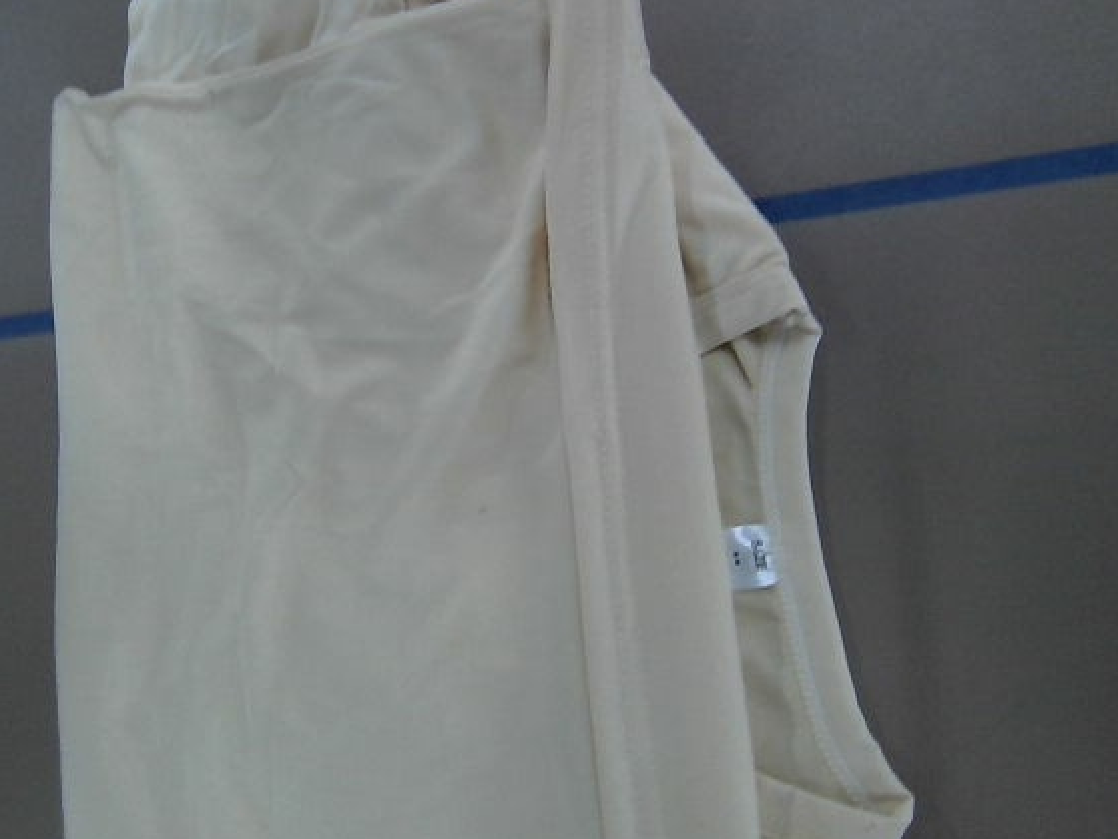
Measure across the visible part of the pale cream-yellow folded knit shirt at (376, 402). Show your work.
True size ≈ 27.8 cm
Edges: (61, 407), (807, 396)
Size in the image = √((807 − 61)² + (407 − 396)²) = 746 px
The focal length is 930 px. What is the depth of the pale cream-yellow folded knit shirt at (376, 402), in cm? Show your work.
Depth = focal length × true size ÷ size in the image = 930 × 27.8 ÷ 746 = 34.7 cm
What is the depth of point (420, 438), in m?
0.324
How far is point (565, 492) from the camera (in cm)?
31.2
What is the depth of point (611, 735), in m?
0.292
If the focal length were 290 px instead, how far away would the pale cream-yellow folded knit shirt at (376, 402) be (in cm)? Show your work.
Depth = focal length × true size ÷ size in the image = 290 × 27.8 ÷ 746 = 10.8 cm
